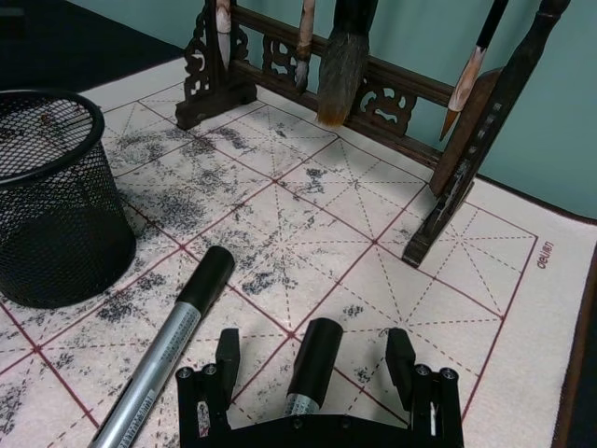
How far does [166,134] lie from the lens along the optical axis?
1.133ft

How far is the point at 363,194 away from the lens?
0.310 metres

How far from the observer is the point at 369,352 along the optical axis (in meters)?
0.212

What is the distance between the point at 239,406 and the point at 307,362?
0.041 m

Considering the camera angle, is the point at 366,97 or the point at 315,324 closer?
the point at 315,324

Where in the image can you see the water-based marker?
[307,374]

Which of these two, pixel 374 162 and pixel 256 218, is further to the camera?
pixel 374 162

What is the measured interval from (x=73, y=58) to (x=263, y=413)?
46.4 cm

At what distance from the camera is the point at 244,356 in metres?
0.204

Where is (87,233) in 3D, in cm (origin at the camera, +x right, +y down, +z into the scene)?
(-11.3, 0.5, 19.7)

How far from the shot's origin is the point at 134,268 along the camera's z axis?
0.237 meters

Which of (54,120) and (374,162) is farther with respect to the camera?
(374,162)

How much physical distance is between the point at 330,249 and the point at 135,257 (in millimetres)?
133

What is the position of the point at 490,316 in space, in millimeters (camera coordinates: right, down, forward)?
(125, 60, 235)

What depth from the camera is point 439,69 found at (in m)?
0.335

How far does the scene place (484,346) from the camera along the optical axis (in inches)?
8.64

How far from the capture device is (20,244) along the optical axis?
0.177 meters

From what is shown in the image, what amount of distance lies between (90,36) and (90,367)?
1.540ft
